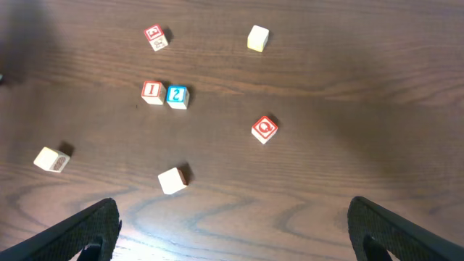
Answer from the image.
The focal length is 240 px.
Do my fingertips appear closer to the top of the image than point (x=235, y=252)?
Yes.
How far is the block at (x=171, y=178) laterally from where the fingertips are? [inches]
From here, 3.6 in to the left.
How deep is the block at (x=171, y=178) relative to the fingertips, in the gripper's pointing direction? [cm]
The block at (x=171, y=178): 22.3 cm.
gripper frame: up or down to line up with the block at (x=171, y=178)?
Go down.
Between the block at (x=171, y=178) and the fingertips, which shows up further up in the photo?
In the photo, the block at (x=171, y=178) appears further up.
